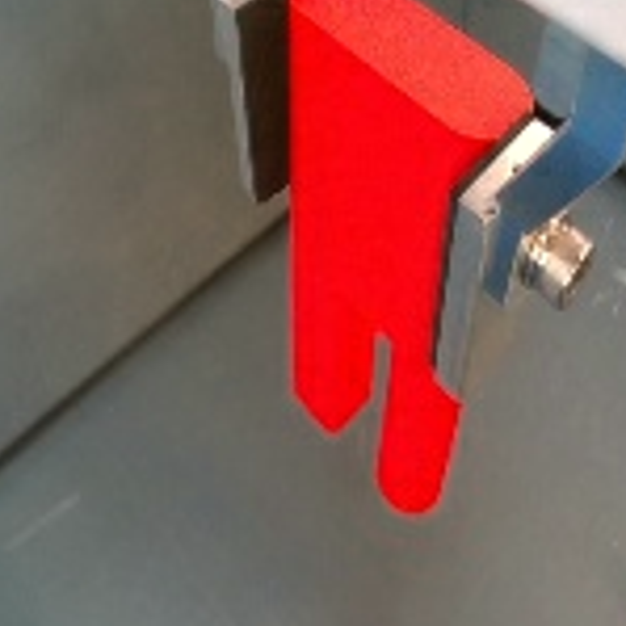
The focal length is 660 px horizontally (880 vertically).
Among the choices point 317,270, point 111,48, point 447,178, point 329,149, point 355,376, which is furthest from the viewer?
point 111,48

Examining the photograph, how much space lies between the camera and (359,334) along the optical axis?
17.6cm

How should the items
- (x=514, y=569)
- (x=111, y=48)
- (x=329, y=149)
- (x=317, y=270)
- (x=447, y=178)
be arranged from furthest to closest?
(x=111, y=48) > (x=514, y=569) > (x=317, y=270) > (x=329, y=149) > (x=447, y=178)

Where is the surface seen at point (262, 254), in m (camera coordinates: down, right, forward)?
(-0.020, -0.024, 0.313)

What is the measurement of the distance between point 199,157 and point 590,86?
227mm

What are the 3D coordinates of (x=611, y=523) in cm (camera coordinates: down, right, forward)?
(5.9, 11.2, 23.8)

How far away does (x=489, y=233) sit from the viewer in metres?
0.102

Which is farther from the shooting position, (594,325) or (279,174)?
(594,325)

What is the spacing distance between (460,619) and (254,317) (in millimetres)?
132

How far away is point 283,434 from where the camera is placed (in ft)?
0.863

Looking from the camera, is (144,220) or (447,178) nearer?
(447,178)

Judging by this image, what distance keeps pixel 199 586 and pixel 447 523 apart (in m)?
0.093

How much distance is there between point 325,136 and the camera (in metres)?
0.132

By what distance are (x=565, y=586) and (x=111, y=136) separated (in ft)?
0.724

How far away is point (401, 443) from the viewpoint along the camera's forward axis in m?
0.169

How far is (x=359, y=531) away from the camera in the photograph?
241mm

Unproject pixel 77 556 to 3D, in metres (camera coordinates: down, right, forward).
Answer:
(0.068, -0.087, 0.240)

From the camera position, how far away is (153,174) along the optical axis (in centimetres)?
28.5

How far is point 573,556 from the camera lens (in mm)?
232

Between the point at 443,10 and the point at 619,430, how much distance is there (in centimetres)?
19.8

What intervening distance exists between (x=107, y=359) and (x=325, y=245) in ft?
0.513

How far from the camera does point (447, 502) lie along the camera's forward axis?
0.805ft

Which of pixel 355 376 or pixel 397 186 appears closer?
pixel 397 186
